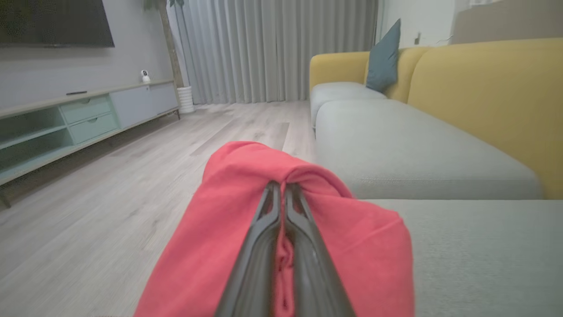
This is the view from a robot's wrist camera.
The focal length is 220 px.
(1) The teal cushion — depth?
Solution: Close to 165 cm.
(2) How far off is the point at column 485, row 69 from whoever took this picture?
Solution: 79 cm.
